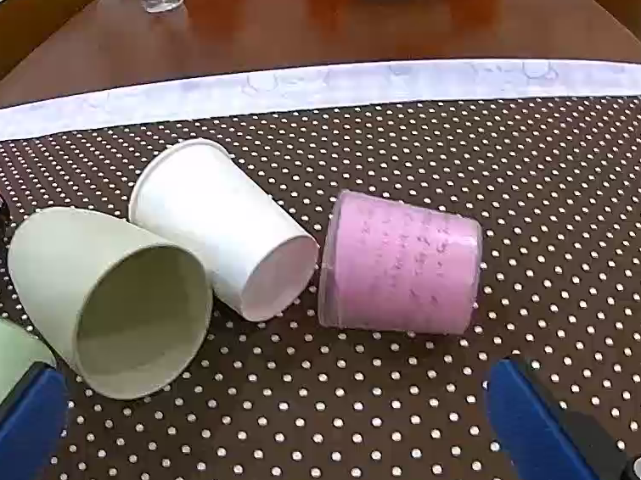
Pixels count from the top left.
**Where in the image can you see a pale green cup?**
[112, 304]

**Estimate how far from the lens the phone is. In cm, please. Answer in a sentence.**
I can't answer that: there isn't a phone in the photo.

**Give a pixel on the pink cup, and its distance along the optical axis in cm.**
[402, 260], 22 centimetres

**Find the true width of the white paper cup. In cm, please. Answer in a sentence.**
The physical width of the white paper cup comes out to 5 centimetres.

